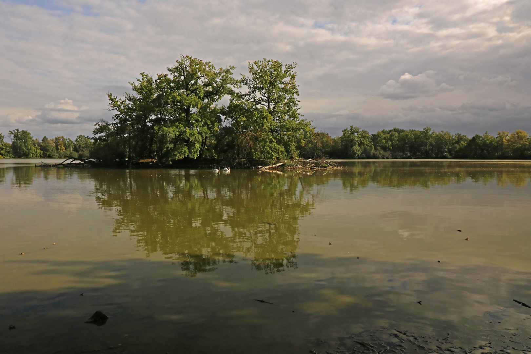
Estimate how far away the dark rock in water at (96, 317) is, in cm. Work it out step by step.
Opposite edges: (85, 321), (106, 321)
Actual size ≈ 22.6 cm
Size in the image = 106 - 85 = 21 px
Focal length ≈ 350 px
Distance = focal length * actual size / size in the image = 350 * 22.6 / 21 = 376.7 cm
